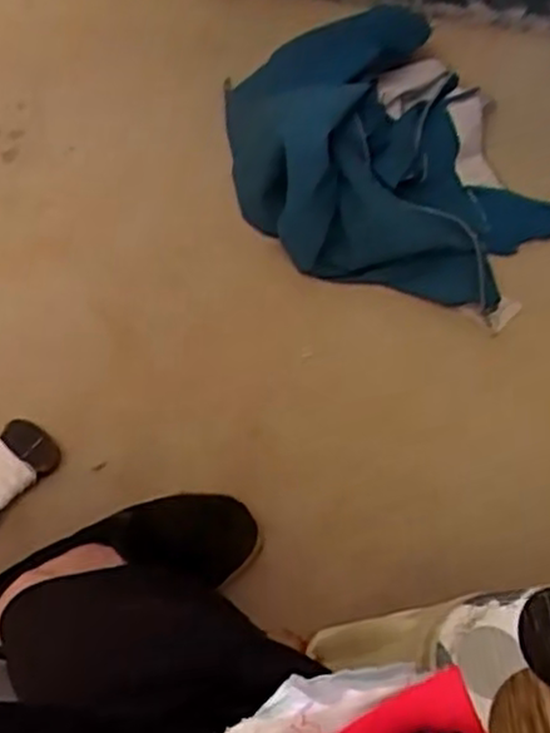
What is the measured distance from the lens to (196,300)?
756 millimetres

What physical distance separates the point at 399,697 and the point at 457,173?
0.668m

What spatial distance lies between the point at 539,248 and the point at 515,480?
244 millimetres

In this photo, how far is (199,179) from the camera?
2.678 ft

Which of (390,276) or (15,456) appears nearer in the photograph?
(15,456)

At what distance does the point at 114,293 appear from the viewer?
771 millimetres

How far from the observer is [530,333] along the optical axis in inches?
30.97

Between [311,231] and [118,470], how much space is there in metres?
0.281

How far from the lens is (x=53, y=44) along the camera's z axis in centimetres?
85.1

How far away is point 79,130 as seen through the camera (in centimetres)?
82.4

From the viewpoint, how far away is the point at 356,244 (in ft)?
2.508

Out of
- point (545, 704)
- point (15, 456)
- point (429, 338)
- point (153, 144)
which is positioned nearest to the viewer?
point (545, 704)

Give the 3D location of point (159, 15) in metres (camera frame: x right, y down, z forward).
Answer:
(-0.121, -0.365, 0.875)

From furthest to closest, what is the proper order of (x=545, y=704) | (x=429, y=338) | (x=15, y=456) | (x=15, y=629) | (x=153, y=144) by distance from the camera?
(x=153, y=144), (x=429, y=338), (x=15, y=456), (x=15, y=629), (x=545, y=704)

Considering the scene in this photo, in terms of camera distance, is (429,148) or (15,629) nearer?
(15,629)

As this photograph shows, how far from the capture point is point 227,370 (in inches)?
28.43

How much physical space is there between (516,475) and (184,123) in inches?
18.53

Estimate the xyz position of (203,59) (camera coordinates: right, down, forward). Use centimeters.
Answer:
(-7.4, -31.3, 85.9)

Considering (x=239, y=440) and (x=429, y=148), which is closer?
(x=239, y=440)

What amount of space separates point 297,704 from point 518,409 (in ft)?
1.835

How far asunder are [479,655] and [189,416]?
1.181ft

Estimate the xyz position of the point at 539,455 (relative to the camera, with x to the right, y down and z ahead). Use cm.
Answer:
(23.4, 7.9, 73.3)

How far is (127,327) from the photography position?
75.0cm
